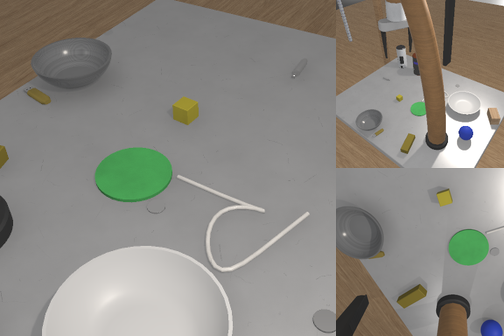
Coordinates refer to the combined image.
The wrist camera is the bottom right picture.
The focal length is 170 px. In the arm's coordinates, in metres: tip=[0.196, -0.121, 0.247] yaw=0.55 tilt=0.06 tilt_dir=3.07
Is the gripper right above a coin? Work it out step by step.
Coin: pixel (495, 251)
Going straight down, the gripper lands at: (454, 204)
Gap right in the image ≈ 0.093 m
Gap up in the image ≈ -0.098 m
Image right, in the arm's axes = (cos(yaw), sin(yaw)) = (cos(0.55), sin(0.55)) = (0.853, 0.523)
Image up, in the arm's axes = (-sin(yaw), cos(yaw)) = (-0.523, 0.853)
Move = gap right * image right + gap up * image up = 0.093 * (0.853, 0.523) + (-0.098) * (-0.523, 0.853) = (0.131, -0.035) m
Goal = tip + move = (0.196, -0.121) + (0.131, -0.035) = (0.327, -0.156) m
Distance to move = sqrt(0.131^2 + (-0.035)^2) = 0.136 m
Lined up (within 0.02 m)? 0.136 >= 0.02, so no
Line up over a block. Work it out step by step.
Block: pixel (444, 197)
Going straight down, the gripper lands at: (454, 204)
Gap right in the image ≈ -0.017 m
Gap up in the image ≈ 0.018 m
Image right, in the arm's axes = (cos(yaw), sin(yaw)) = (cos(0.55), sin(0.55)) = (0.853, 0.523)
Image up, in the arm's axes = (-sin(yaw), cos(yaw)) = (-0.523, 0.853)
Move = gap right * image right + gap up * image up = -0.017 * (0.853, 0.523) + 0.018 * (-0.523, 0.853) = (-0.024, 0.006) m
Goal = tip + move = (0.196, -0.121) + (-0.024, 0.006) = (0.172, -0.115) m
Distance to move = sqrt((-0.024)^2 + 0.006^2) = 0.025 m
Lined up already (within 0.02 m)? 0.025 >= 0.02, so no
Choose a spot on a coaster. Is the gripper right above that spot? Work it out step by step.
Coaster: pixel (468, 247)
Going straight down, the gripper lands at: (454, 204)
Gap right in the image ≈ 0.034 m
Gap up in the image ≈ -0.089 m
Image right, in the arm's axes = (cos(yaw), sin(yaw)) = (cos(0.55), sin(0.55)) = (0.853, 0.523)
Image up, in the arm's axes = (-sin(yaw), cos(yaw)) = (-0.523, 0.853)
Move = gap right * image right + gap up * image up = 0.034 * (0.853, 0.523) + (-0.089) * (-0.523, 0.853) = (0.076, -0.058) m
Goal = tip + move = (0.196, -0.121) + (0.076, -0.058) = (0.272, -0.179) m
Distance to move = sqrt(0.076^2 + (-0.058)^2) = 0.096 m
Lined up (within 0.02 m)? 0.096 >= 0.02, so no
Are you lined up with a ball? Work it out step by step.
Ball: pixel (491, 328)
Going straight down, the gripper lands at: (454, 204)
Gap right in the image ≈ 0.106 m
Gap up in the image ≈ -0.297 m
Image right, in the arm's axes = (cos(yaw), sin(yaw)) = (cos(0.55), sin(0.55)) = (0.853, 0.523)
Image up, in the arm's axes = (-sin(yaw), cos(yaw)) = (-0.523, 0.853)
Move = gap right * image right + gap up * image up = 0.106 * (0.853, 0.523) + (-0.297) * (-0.523, 0.853) = (0.246, -0.198) m
Goal = tip + move = (0.196, -0.121) + (0.246, -0.198) = (0.442, -0.319) m
Distance to move = sqrt(0.246^2 + (-0.198)^2) = 0.316 m
Lined up (within 0.02 m)? 0.316 >= 0.02, so no
